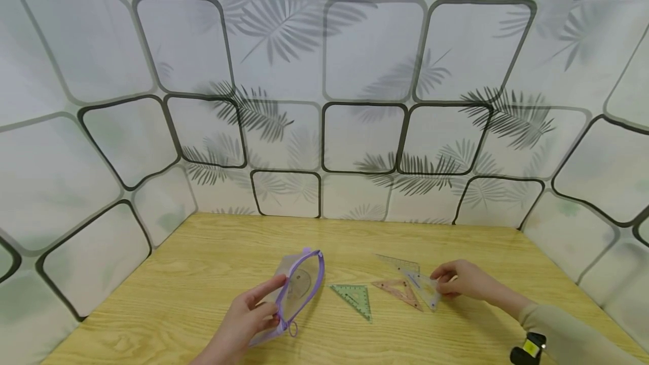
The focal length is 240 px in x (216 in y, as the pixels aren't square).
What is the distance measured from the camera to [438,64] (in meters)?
0.496

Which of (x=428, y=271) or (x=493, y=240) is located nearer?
(x=428, y=271)

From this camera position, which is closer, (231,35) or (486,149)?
(231,35)

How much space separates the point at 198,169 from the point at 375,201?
505mm

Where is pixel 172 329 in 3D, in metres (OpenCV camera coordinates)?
(-0.271, 0.293, 0.436)

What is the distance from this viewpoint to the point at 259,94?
0.540 m

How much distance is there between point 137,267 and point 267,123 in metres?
0.475

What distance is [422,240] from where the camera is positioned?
665 millimetres

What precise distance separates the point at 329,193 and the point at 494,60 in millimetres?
486

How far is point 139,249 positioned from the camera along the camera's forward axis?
1.819 feet

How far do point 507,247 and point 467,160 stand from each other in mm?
285

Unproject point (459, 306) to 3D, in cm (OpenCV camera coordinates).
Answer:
(27.0, 27.5, 48.4)

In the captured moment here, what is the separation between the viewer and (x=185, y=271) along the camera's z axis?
555mm

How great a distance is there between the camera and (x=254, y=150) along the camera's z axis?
0.613 m

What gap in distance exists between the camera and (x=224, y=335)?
332 millimetres

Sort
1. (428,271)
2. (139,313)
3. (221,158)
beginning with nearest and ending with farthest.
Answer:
(139,313) < (428,271) < (221,158)

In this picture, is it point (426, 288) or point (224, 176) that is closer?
point (426, 288)

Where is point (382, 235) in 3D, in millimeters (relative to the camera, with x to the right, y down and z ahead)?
(165, 166, 678)

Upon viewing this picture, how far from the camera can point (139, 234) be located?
54.9cm

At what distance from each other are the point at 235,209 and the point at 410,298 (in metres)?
0.541

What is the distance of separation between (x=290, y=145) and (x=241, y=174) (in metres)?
0.169

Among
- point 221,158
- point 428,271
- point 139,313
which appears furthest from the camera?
point 221,158

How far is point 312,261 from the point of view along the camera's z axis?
56.6cm
